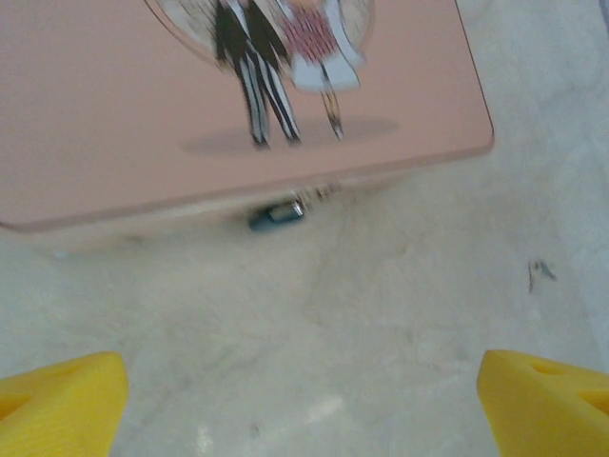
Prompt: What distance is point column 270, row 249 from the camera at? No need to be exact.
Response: 24 cm

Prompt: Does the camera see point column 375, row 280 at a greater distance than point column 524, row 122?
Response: no

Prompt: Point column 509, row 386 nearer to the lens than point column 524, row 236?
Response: yes

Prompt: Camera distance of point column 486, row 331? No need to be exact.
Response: 31 cm

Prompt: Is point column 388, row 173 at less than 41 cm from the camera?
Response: yes

